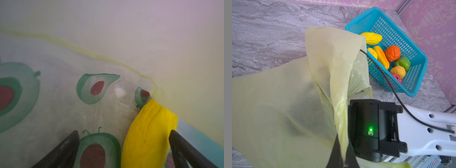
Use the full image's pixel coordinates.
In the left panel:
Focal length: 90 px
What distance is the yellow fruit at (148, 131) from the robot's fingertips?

Roughly 2.7 cm.

